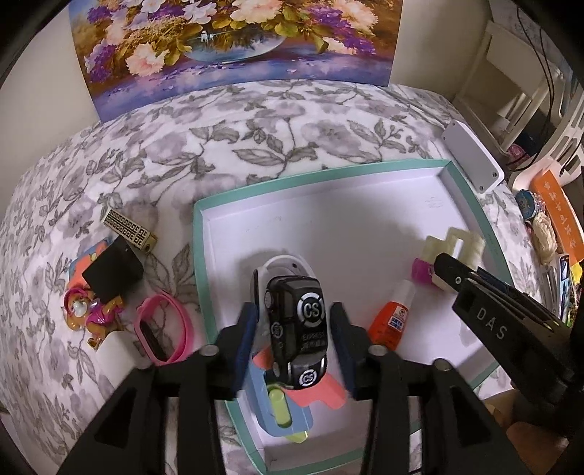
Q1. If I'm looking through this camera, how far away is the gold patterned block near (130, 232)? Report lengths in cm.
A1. Maybe 17.7 cm.

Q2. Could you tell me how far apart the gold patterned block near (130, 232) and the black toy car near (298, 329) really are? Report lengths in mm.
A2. Approximately 183 mm.

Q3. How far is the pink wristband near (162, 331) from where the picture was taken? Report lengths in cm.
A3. 16.0 cm from the camera.

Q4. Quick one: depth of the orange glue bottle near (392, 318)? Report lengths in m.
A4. I'd say 0.147 m.

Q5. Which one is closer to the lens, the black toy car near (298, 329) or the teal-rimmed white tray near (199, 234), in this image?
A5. The black toy car, it seems.

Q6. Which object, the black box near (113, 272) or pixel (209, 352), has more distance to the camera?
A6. The black box near (113, 272), by depth.

